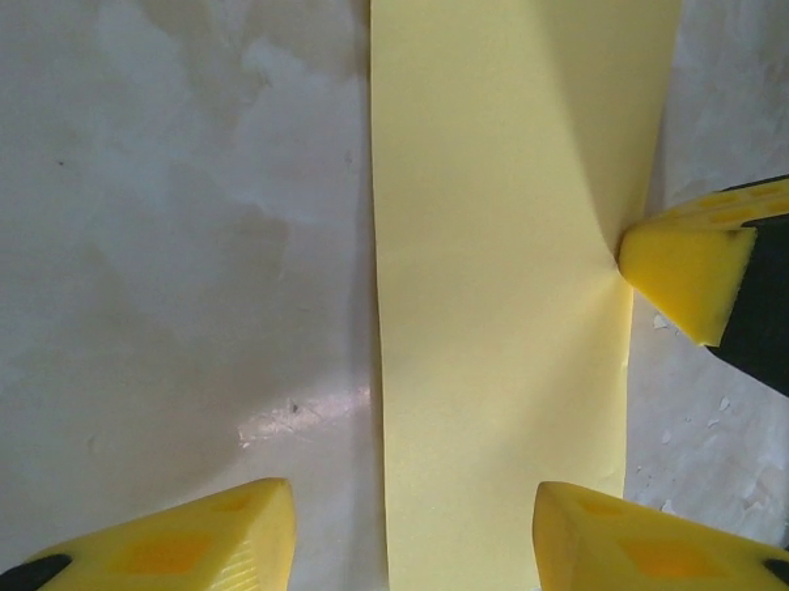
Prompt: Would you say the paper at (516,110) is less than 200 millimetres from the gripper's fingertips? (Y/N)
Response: Y

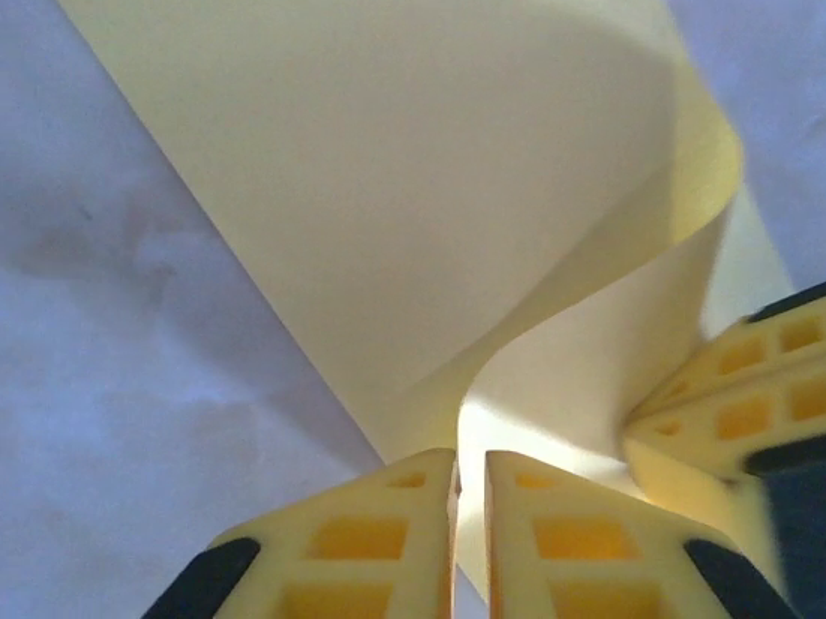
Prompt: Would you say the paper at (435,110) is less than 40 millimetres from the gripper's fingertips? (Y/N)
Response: N

